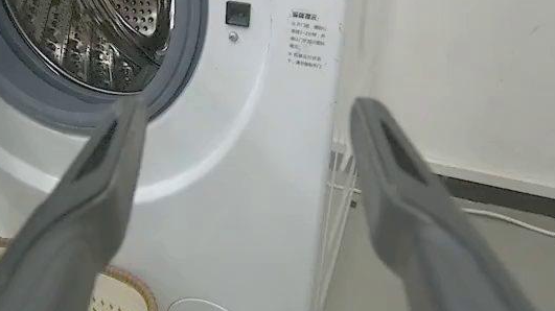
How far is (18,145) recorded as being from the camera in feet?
1.974

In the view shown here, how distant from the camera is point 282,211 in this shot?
0.508m

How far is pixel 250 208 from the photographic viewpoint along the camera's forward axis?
51.9 cm

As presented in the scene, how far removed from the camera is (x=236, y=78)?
0.472 meters

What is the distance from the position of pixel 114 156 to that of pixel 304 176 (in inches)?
15.49

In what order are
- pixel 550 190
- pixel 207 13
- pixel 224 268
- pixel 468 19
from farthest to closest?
pixel 550 190 → pixel 468 19 → pixel 224 268 → pixel 207 13

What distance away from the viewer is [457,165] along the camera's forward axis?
1.012m

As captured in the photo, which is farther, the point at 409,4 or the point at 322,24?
the point at 409,4

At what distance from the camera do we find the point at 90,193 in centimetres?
8.4

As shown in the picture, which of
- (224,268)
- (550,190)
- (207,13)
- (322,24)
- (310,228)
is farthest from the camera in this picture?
(550,190)

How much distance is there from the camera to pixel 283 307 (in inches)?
22.46

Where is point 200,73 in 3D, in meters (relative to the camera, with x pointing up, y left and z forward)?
(0.079, 0.075, 0.483)

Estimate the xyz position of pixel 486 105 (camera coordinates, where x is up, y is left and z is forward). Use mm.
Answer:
(91, -371, 943)

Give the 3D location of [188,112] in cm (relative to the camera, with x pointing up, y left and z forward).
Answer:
(4.3, 8.9, 50.7)

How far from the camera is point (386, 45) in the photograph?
36.78 inches

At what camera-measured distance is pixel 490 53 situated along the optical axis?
0.896 m

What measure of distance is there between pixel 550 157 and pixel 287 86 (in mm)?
702

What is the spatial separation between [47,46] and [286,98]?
1.089 feet

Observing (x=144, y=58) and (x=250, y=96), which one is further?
(x=144, y=58)

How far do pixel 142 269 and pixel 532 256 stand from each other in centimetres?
66.7

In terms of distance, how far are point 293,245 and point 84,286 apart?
1.484 ft

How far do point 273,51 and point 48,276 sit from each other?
0.373m

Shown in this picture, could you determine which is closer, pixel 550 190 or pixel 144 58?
pixel 144 58
